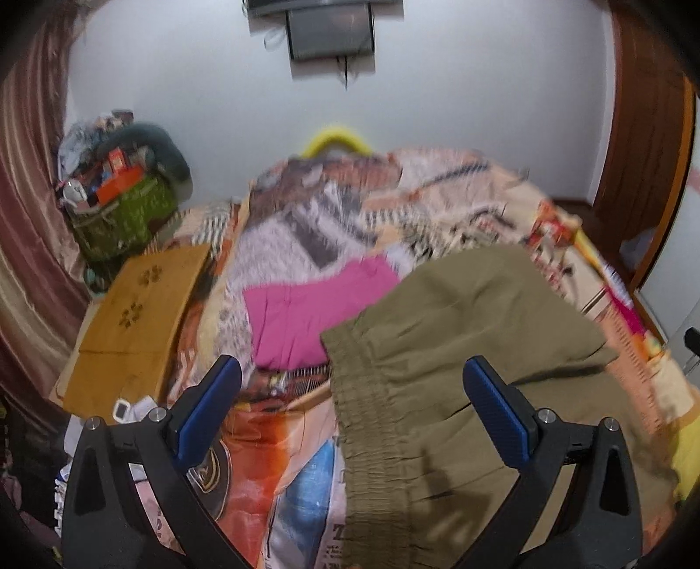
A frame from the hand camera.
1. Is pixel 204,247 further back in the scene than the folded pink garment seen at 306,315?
Yes.
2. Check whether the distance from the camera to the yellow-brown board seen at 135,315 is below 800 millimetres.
Yes.
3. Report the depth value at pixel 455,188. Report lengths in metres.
0.581
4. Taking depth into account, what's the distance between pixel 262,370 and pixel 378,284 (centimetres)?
21.9
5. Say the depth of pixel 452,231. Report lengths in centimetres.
47.6
